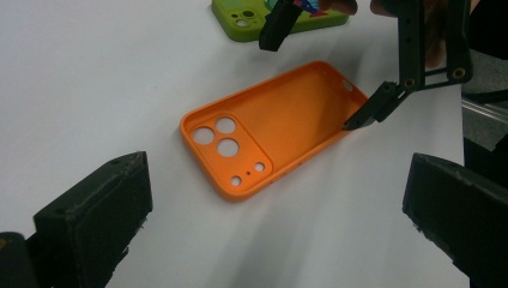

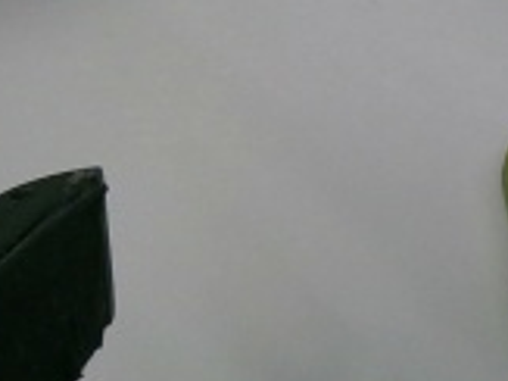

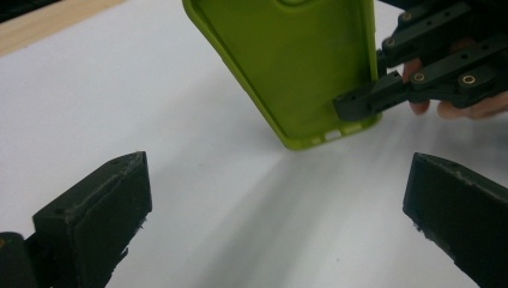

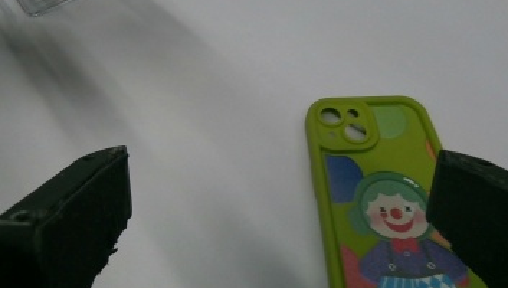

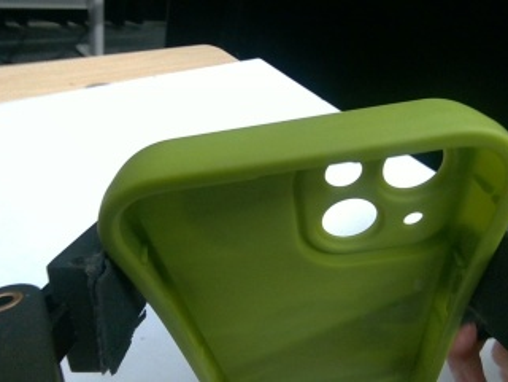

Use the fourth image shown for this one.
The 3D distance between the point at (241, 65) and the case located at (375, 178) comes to 5 inches.
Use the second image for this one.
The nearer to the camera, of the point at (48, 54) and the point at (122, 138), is the point at (122, 138).
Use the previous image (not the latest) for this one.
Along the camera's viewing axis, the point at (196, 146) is 8 inches out.
